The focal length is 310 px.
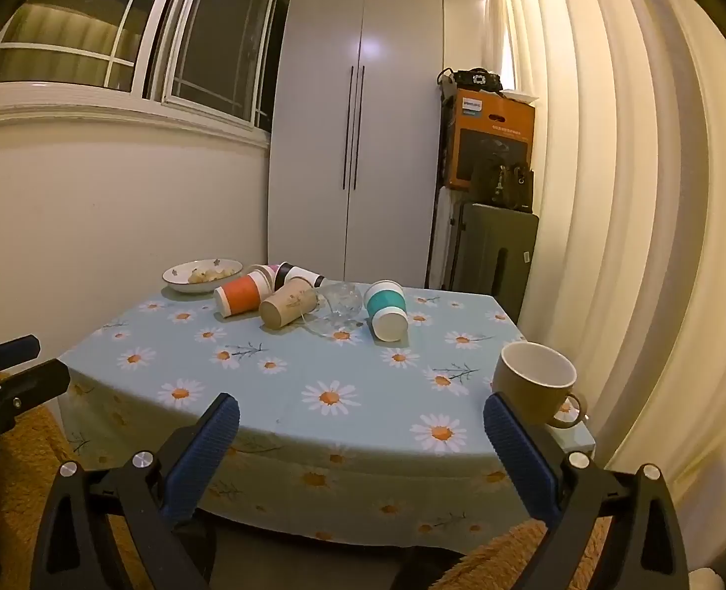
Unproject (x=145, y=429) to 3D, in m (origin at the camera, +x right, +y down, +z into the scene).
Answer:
(-0.288, 0.173, 0.297)

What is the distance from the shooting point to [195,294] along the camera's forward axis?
0.611 m

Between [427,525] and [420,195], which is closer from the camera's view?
[427,525]

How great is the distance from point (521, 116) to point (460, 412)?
1.560 metres

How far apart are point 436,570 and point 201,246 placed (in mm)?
1386

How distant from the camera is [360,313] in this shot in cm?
57.1

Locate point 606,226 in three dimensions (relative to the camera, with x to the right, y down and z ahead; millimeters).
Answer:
(841, -253, 785)

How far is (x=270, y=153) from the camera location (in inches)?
66.33

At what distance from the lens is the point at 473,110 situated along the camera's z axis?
4.119 ft

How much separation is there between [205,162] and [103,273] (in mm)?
687

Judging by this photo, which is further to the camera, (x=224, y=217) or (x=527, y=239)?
(x=224, y=217)

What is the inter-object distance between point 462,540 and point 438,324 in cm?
38.0

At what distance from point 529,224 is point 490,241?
0.210 meters

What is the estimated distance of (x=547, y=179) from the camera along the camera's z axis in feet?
3.675

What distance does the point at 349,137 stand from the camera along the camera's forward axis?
64.19 inches

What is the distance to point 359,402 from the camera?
1.104 feet

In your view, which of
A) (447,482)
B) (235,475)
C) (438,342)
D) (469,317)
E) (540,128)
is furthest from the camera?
(540,128)

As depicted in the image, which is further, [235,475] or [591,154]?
[591,154]

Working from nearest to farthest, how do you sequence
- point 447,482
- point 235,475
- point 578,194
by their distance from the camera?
1. point 447,482
2. point 235,475
3. point 578,194

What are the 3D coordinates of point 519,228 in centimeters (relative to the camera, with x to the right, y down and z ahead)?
(70.1, -30.9, 122.3)

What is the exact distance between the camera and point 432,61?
4.633 ft

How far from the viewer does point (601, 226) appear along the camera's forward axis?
816 mm

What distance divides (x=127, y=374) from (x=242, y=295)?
247mm
